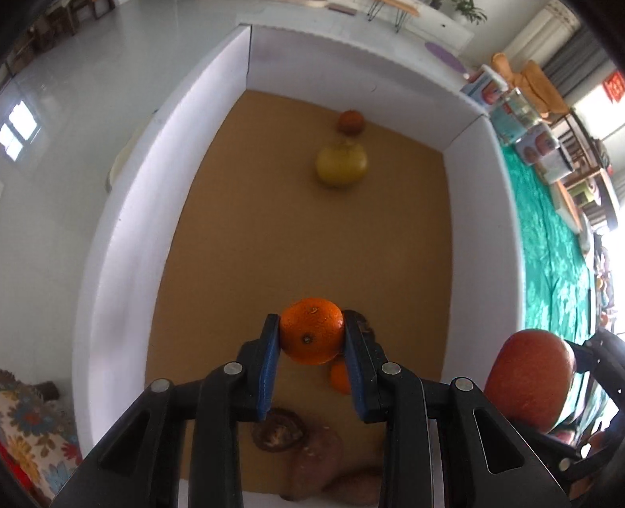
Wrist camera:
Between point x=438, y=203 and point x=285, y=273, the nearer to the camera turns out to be point x=285, y=273.
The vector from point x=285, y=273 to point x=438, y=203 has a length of 7.7 inches.
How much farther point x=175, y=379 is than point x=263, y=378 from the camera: 3.2 inches.
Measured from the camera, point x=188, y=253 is 7.2 inches away.
